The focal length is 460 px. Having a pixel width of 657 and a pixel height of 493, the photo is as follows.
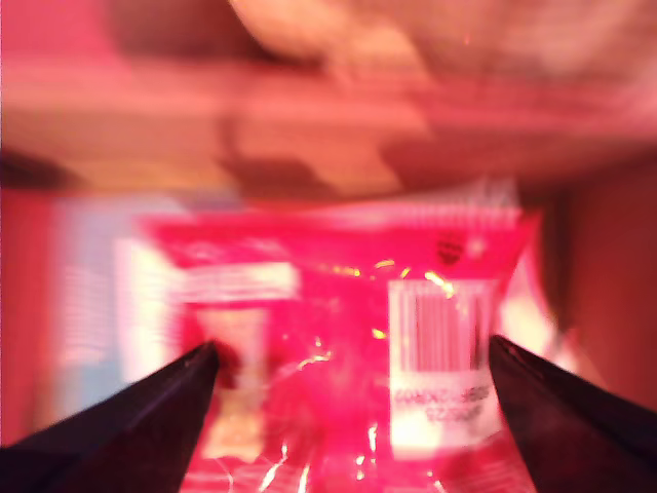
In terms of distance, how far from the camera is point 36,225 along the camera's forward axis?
0.146 m

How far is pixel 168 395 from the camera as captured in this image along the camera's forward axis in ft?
0.337

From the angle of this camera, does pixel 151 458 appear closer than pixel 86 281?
Yes

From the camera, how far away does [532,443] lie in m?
0.109

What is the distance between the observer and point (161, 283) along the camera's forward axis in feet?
0.475

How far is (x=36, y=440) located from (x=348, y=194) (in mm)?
103

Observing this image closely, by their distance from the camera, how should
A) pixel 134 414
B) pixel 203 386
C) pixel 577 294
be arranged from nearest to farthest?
pixel 134 414, pixel 203 386, pixel 577 294

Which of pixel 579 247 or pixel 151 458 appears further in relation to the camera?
pixel 579 247

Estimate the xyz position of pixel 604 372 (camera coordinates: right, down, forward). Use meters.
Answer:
(0.087, 0.039, 0.151)

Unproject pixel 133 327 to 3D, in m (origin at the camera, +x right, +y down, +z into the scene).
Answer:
(-0.062, 0.023, 0.144)

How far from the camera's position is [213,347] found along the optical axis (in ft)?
0.425

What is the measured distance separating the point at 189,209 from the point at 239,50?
0.177ft

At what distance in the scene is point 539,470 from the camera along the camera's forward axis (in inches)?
4.18

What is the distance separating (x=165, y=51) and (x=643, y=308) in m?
0.176

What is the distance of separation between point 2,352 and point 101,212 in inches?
2.04

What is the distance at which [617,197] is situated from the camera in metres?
0.154

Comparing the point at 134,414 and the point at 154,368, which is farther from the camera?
the point at 154,368

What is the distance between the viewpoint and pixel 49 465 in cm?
7.0

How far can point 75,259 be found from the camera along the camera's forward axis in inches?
5.72

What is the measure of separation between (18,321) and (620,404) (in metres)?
0.162

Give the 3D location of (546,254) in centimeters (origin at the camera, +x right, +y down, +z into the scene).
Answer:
(6.9, 0.1, 15.2)

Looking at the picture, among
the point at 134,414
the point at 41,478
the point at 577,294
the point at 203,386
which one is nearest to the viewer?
the point at 41,478
